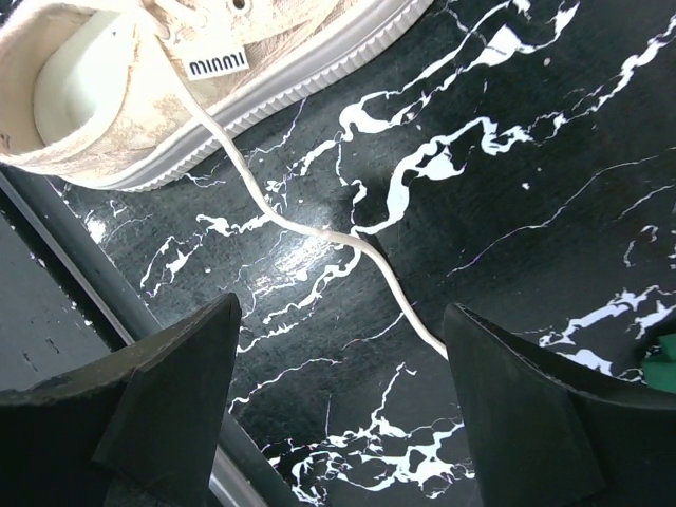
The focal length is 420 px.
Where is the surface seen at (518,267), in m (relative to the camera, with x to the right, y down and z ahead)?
(0.094, 0.005, 0.220)

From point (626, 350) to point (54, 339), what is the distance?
359 mm

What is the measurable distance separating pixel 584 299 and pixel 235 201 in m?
0.199

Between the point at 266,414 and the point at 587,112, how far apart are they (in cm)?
25.2

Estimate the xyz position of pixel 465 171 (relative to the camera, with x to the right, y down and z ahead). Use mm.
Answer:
(63, -45, 213)

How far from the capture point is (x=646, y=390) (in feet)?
0.239

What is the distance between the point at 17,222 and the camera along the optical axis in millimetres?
271

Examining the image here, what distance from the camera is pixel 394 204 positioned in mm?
223

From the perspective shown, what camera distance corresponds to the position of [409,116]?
21.1 cm

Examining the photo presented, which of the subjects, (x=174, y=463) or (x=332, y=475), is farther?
(x=332, y=475)

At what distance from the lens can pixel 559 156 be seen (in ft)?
0.666

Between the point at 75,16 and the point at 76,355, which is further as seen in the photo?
the point at 76,355

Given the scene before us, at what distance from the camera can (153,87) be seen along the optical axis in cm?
16.3

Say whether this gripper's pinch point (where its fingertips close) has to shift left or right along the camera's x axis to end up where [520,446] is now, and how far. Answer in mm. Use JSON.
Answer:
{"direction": "right", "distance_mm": 39}

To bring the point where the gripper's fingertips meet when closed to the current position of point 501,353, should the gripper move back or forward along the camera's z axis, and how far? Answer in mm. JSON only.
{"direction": "back", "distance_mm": 54}

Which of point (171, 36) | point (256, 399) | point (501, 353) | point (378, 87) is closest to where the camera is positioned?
point (501, 353)

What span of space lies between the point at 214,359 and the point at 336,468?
0.188 m

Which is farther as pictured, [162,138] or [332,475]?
[332,475]

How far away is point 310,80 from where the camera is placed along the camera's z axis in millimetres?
195

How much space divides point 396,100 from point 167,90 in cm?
10.9

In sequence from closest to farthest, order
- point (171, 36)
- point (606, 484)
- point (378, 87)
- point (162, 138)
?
point (606, 484) < point (171, 36) < point (162, 138) < point (378, 87)

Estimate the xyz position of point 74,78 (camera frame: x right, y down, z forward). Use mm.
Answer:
(-121, -81, 185)

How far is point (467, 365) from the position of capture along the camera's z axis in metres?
0.121

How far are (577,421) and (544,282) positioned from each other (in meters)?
0.171

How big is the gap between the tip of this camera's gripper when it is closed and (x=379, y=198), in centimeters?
9.4

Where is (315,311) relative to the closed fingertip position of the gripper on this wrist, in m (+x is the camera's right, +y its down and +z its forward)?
(-0.014, 0.012, 0.098)

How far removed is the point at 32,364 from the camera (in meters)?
0.292
